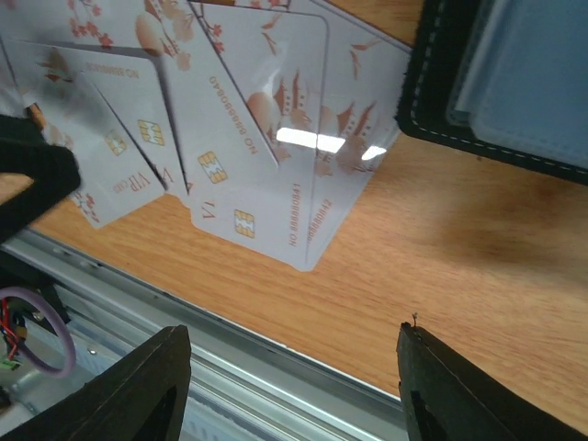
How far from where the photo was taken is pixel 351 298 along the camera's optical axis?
0.137 m

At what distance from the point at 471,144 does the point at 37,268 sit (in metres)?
0.312

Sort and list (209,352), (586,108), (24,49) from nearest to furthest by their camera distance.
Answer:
(586,108) → (24,49) → (209,352)

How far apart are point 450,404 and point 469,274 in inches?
1.98

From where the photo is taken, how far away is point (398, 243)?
0.376 feet

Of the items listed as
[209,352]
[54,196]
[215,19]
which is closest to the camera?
[215,19]

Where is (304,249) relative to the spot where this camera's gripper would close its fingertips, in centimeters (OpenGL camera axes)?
(0.4, 2.2, -3.8)

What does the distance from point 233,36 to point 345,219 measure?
0.065m

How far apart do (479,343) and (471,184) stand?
0.194 ft

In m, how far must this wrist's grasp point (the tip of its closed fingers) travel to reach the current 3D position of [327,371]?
0.113

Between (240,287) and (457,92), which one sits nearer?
(457,92)

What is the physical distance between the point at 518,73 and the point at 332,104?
0.045m

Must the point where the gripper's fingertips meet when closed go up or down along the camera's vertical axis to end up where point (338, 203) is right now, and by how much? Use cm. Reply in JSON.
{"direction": "up", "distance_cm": 3.8}

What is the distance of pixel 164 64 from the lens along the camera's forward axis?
0.119 m

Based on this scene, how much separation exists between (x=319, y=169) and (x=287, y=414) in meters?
0.159

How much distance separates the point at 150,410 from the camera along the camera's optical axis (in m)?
0.077

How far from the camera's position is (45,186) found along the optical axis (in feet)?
0.405

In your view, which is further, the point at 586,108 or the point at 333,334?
the point at 333,334

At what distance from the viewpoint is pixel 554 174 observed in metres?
0.080

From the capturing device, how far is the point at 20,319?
0.313 m

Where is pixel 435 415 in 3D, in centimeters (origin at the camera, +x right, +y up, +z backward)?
(3.1, -4.3, -7.8)

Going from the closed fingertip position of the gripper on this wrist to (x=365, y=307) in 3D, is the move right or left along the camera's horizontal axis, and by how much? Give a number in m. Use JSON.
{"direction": "right", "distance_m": 0.027}

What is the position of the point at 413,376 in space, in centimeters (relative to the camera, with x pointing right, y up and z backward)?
(3.0, -3.9, -8.7)

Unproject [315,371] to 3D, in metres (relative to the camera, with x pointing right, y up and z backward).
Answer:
(0.013, -0.084, -0.197)

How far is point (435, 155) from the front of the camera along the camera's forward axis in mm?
95

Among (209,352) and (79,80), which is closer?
(79,80)

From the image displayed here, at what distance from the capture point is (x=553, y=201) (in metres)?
0.088
